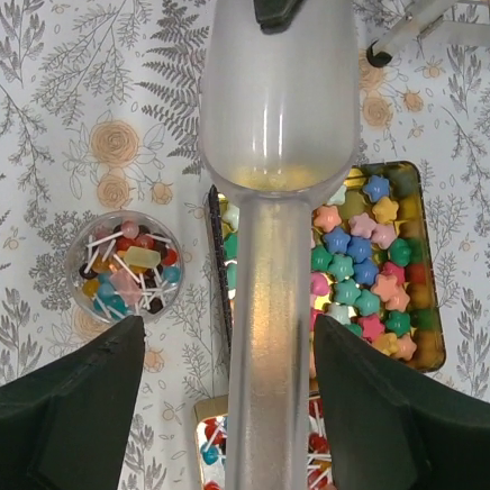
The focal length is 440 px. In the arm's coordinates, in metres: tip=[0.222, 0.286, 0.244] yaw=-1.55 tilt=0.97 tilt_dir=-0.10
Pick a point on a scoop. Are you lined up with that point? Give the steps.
Scoop: at (279, 103)
Where the gripper would land if it went straight down: (229, 325)
Gap right in the picture ≈ 0.018 m
Gap up in the picture ≈ 0.079 m
Picture right, in the arm's axes = (cos(yaw), sin(yaw)) = (cos(-1.55), sin(-1.55)) = (0.021, -1.000)
Picture up, in the arm's axes = (-sin(yaw), cos(yaw)) = (1.000, 0.021)
Move = gap right × picture right + gap up × picture up = 0.018 × (0.021, -1.000) + 0.079 × (1.000, 0.021) = (0.079, -0.016) m
New position = tip + move = (0.222, 0.286) + (0.079, -0.016) = (0.301, 0.270) m
Length of the move = √(0.079² + (-0.016)²) = 0.081 m
Lined up (within 0.02 m)? 0.081 ≥ 0.02, so no
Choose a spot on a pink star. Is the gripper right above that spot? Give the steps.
Pink star: at (361, 224)
Where the gripper would land if it went straight down: (229, 325)
Gap right in the picture ≈ 0.147 m
Gap up in the picture ≈ 0.077 m
Picture right, in the arm's axes = (cos(yaw), sin(yaw)) = (cos(-1.55), sin(-1.55)) = (0.021, -1.000)
Picture up, in the arm's axes = (-sin(yaw), cos(yaw)) = (1.000, 0.021)
Move = gap right × picture right + gap up × picture up = 0.147 × (0.021, -1.000) + 0.077 × (1.000, 0.021) = (0.080, -0.145) m
New position = tip + move = (0.222, 0.286) + (0.080, -0.145) = (0.302, 0.141) m
Length of the move = √(0.080² + (-0.145)²) = 0.166 m
Lined up (within 0.02 m)? 0.166 ≥ 0.02, so no
